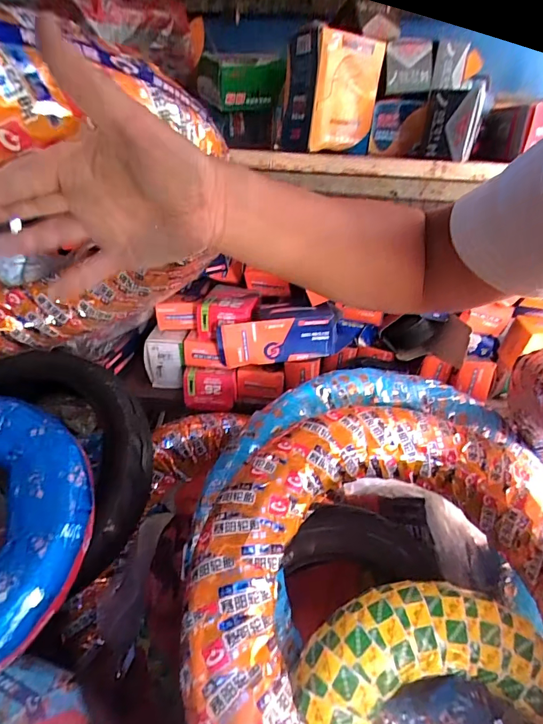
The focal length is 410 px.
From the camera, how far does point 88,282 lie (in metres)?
0.299

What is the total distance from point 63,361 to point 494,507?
57.8 cm

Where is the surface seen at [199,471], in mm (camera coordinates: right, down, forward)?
(-111, 169, 641)

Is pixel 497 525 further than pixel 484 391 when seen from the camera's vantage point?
No

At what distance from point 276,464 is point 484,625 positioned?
0.269 metres

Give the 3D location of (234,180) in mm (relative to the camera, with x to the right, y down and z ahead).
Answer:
(-24, -118, 269)

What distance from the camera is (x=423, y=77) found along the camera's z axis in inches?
20.03

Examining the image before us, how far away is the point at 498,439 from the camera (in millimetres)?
563

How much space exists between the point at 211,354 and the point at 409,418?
0.319 meters

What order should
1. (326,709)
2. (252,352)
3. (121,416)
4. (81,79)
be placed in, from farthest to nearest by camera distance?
1. (252,352)
2. (121,416)
3. (326,709)
4. (81,79)

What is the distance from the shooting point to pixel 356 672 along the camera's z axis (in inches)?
15.53

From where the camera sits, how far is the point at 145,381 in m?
0.717

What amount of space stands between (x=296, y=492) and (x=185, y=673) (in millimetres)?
180

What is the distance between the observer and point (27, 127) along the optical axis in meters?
0.230

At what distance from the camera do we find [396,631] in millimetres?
414

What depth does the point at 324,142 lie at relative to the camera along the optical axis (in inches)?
19.59

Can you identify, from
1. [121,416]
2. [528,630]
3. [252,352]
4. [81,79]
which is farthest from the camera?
[252,352]

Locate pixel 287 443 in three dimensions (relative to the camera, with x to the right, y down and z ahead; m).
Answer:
(0.019, 0.093, 0.472)

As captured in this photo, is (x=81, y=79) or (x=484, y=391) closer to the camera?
(x=81, y=79)

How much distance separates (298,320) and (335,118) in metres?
0.263

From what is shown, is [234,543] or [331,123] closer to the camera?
[234,543]

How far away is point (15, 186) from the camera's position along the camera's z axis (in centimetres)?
25.0
